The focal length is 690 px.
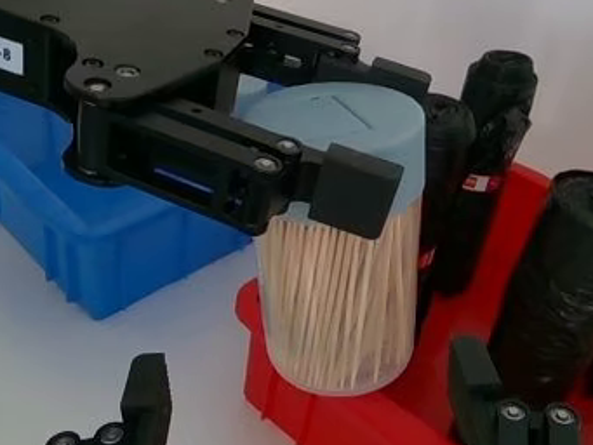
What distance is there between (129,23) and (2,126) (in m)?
0.33

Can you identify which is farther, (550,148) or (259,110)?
(550,148)

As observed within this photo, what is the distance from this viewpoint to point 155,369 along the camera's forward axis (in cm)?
15.7

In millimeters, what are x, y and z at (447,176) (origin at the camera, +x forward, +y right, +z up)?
(304, 67, 21)

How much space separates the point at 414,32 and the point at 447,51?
1.40 inches

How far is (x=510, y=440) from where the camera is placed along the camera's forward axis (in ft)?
0.45

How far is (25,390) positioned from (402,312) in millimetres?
237

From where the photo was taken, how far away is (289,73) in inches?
8.32

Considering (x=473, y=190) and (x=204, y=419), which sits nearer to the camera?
(x=204, y=419)

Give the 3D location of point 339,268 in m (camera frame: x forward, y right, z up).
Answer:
(0.178, 0.011, -0.012)

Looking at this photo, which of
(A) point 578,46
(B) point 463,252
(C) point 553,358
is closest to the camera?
(C) point 553,358

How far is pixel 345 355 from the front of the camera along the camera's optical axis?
19.4cm

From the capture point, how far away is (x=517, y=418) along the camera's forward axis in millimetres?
143

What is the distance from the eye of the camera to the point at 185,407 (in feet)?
1.19

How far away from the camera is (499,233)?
1.588 ft

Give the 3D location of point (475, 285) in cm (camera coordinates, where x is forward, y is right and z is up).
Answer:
(46.8, 12.1, -4.2)

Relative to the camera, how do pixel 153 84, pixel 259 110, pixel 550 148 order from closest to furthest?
pixel 153 84, pixel 259 110, pixel 550 148

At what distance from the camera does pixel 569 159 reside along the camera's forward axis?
21.34 inches

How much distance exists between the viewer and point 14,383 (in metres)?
0.36

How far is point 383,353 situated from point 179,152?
8.8 cm

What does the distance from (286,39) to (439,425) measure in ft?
0.81

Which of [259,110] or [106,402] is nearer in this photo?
[259,110]

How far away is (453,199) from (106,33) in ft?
0.65
